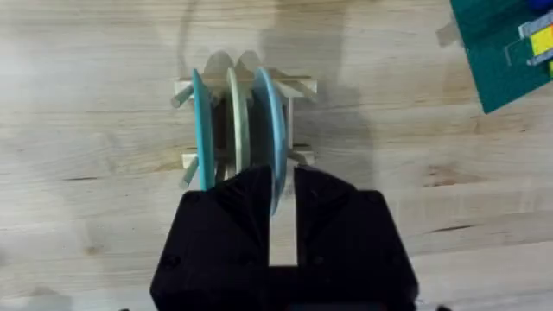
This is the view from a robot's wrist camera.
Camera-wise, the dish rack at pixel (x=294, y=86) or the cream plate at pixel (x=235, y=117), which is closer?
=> The cream plate sits closer.
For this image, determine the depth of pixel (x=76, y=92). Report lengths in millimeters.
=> Pixel (x=76, y=92) sits about 285 mm away.
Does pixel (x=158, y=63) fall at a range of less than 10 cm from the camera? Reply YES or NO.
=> NO
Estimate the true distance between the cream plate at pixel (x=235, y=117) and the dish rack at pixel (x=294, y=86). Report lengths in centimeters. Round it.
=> Just about 10 cm.
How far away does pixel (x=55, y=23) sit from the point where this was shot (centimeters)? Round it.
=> 27 cm.
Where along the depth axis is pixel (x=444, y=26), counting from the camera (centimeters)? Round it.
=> Estimated at 29 cm.
